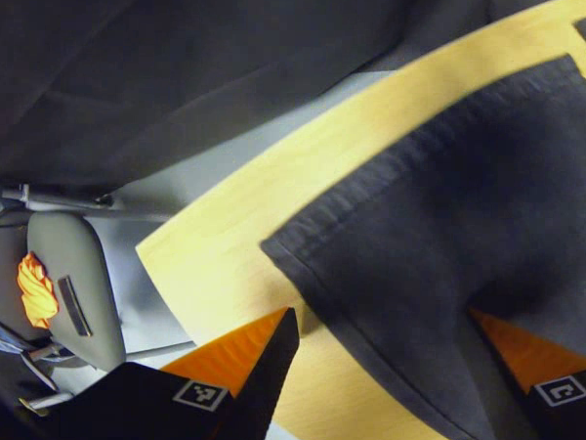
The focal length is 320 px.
**Question:** Looking at this photo, would you say the point at x=210, y=325 is nearer to the camera than the point at x=506, y=47? Return a boolean.
**Answer:** False

**Question:** Give me the depth of the point at x=323, y=251. (Unit: millimeters) Tell me briefly.
**Answer:** The camera is 165 millimeters from the point at x=323, y=251.

**Question:** What is the distance between the camera and the point at x=382, y=113? (Unit: millimeters) Tell me briefly.
**Answer:** Depth: 151 millimeters.

**Question:** Find the distance between the point at x=210, y=325 and the point at x=323, y=251. (Unit: millimeters) Tell me briefly.
**Answer:** 95 millimeters or so.

**Question:** What depth would a depth sensor at the camera report for the point at x=392, y=244? (Unit: millimeters) Tell me briefly.
**Answer:** The point at x=392, y=244 sits about 156 millimeters away.

**Question:** Depth to the point at x=512, y=162, please. (Unit: millimeters) Tell me briefly.
**Answer:** It's roughly 134 millimeters from the lens.

**Question:** What distance is the point at x=462, y=57 from the camera at? (Unit: millimeters) Tell me briefly.
**Answer:** The depth is 135 millimeters.

